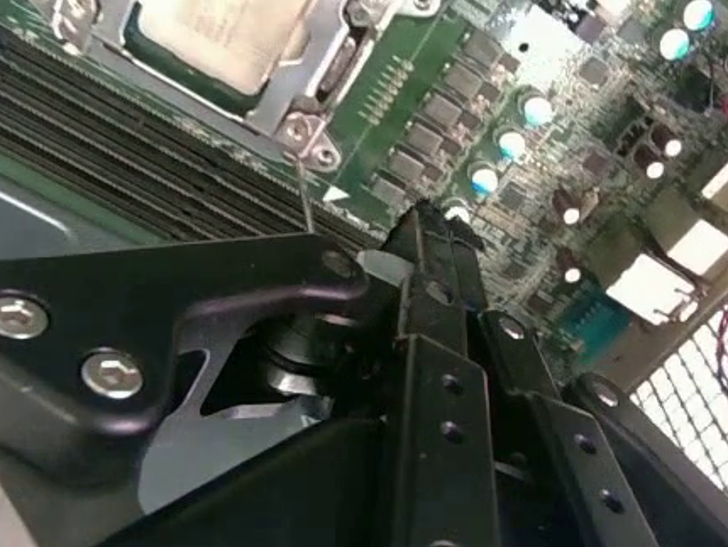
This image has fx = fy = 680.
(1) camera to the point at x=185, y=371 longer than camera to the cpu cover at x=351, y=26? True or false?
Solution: False
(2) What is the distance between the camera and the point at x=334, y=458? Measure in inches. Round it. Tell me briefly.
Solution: The point at x=334, y=458 is at a depth of 3 inches.
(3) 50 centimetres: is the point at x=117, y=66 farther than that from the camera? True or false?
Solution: False
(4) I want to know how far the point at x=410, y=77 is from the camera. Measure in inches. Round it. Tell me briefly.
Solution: From the viewpoint of this photo, the point at x=410, y=77 is 8 inches away.
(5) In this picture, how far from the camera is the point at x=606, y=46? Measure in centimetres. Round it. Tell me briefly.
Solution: The distance from the camera to the point at x=606, y=46 is 19 centimetres.
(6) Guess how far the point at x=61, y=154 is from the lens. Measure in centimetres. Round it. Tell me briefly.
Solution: The distance from the camera to the point at x=61, y=154 is 22 centimetres.
